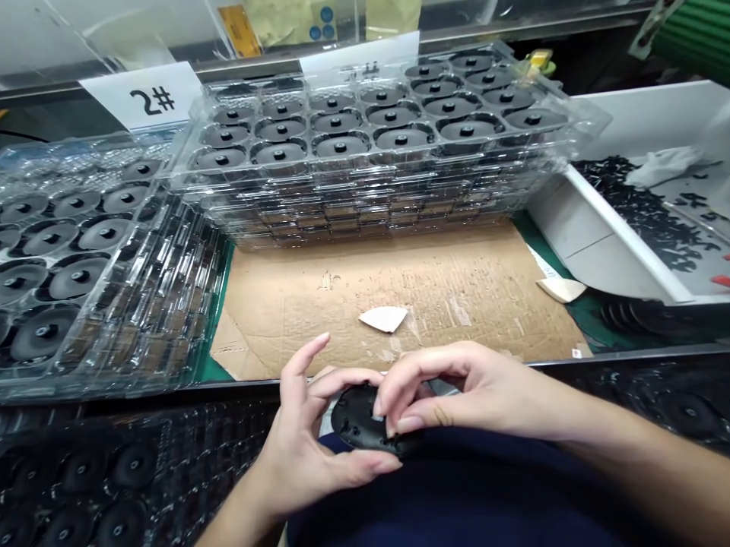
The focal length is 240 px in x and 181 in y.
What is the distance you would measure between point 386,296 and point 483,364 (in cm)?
22.1

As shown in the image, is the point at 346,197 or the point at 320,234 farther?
the point at 320,234

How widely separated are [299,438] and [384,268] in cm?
29.6

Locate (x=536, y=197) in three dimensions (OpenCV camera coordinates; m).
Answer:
(0.274, -0.163, 0.400)

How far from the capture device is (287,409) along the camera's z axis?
0.498 ft

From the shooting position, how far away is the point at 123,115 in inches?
17.67

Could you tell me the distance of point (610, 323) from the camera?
0.331m

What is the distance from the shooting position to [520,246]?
1.338 feet

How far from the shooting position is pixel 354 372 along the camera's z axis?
183 millimetres

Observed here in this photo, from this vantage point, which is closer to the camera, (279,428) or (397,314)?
(279,428)

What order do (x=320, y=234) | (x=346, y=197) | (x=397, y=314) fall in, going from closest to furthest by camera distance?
(x=346, y=197), (x=397, y=314), (x=320, y=234)

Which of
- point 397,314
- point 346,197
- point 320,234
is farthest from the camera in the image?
point 320,234

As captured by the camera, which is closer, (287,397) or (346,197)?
(287,397)

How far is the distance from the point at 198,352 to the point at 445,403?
0.327 metres

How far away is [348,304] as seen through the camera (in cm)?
35.9

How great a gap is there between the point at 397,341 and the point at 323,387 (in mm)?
172

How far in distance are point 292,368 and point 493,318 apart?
295 mm

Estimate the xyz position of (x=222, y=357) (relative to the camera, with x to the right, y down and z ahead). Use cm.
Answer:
(-19.6, 15.3, 31.0)

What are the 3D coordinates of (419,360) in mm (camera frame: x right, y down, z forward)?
(32, 70, 147)

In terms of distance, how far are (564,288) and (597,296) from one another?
0.122ft

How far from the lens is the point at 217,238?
0.386 m

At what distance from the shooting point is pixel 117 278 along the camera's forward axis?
0.232 meters

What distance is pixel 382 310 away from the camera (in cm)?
34.3
